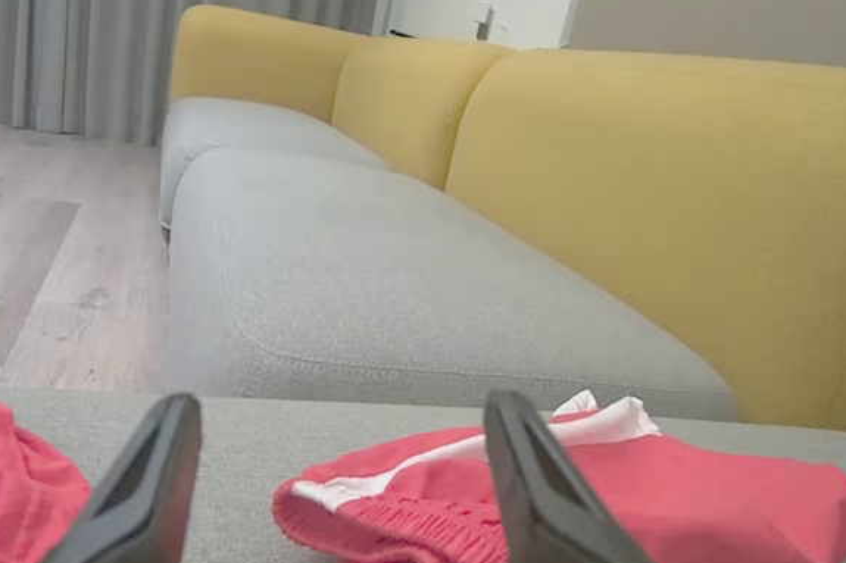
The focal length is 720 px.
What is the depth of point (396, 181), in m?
1.45
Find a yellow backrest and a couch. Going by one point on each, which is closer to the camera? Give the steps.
Yellow backrest: pixel (843, 221), depth ≈ 71.6 cm
Couch: pixel (745, 240), depth ≈ 82.5 cm
Comparison: 71.6 < 82.5
Answer: yellow backrest
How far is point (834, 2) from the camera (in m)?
1.09
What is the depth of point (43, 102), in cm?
325.8
